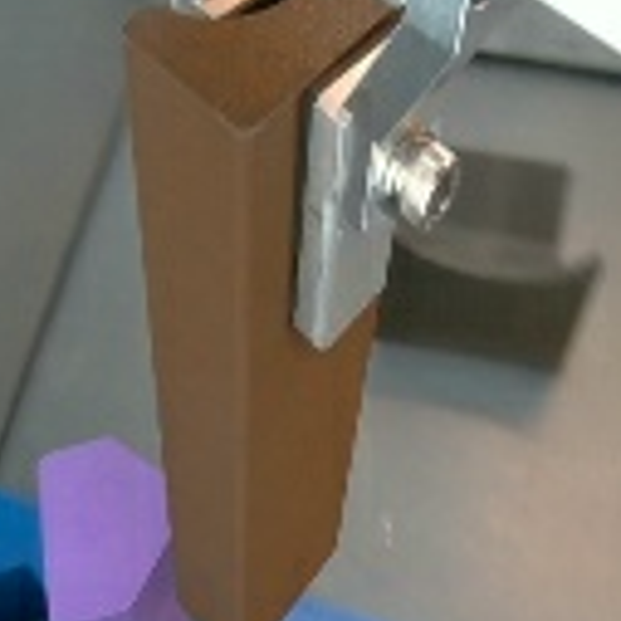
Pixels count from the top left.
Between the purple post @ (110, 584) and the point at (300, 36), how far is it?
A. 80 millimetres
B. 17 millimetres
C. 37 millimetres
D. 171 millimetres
D.
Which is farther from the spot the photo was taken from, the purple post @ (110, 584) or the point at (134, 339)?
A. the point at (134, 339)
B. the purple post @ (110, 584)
A.
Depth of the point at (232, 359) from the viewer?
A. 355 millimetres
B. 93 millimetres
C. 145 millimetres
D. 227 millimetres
C.
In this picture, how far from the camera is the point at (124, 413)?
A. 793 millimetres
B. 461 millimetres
B.
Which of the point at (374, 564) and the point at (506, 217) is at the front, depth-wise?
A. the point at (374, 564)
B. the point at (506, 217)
A.
